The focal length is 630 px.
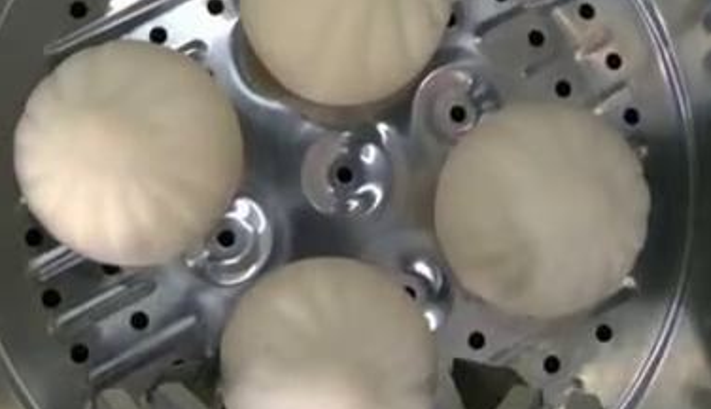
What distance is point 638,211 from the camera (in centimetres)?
22.3

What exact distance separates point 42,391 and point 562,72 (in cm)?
23.3

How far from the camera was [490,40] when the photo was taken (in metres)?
0.258

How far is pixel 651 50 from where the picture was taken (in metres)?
0.254

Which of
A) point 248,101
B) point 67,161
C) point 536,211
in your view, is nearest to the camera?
point 67,161

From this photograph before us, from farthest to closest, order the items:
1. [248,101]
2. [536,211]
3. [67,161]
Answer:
[248,101], [536,211], [67,161]

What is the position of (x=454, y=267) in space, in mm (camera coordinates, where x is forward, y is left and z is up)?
(242, -37, -24)

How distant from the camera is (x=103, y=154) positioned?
0.630ft

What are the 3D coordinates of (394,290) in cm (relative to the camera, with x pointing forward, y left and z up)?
(23.8, -1.4, -3.3)

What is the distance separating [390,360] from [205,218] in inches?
3.31

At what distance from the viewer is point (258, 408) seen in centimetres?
22.2

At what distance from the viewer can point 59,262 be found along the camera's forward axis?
8.88 inches

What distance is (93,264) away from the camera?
8.97 inches

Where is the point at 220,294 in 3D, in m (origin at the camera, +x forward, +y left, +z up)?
(0.235, 0.052, -0.034)

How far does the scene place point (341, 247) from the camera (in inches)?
9.63

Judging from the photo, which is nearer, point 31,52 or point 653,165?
point 31,52

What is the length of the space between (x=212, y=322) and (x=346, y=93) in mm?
99

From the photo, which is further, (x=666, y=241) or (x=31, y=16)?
(x=666, y=241)

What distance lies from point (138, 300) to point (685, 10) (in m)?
0.225

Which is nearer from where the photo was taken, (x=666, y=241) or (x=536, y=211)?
(x=536, y=211)

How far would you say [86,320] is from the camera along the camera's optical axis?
0.226 meters

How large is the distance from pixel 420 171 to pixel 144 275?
0.114 meters

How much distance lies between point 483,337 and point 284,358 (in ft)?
0.269
